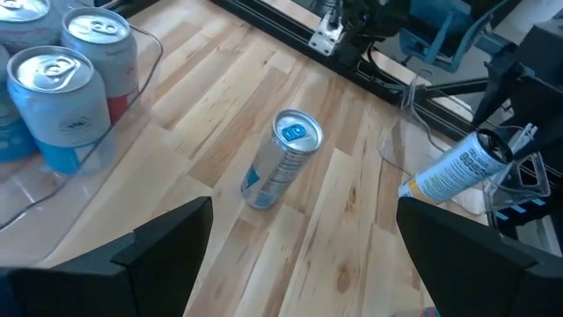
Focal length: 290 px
Q: If someone wants to set a spoon beside the silver soda can at (x=55, y=84) on the same side as the gripper, which side, left or right, in the camera's view should they use?
A: right
Q: A cursor meant for the silver soda can at (x=55, y=84) was placed on the white soda can at (x=479, y=157) by mistake. Which direction, as seen in this photo, corrects it: left or right?
A: left
Q: Suppose the white soda can at (x=479, y=157) gets bumped leftward in the photo. Does that move it toward the centre?
A: yes
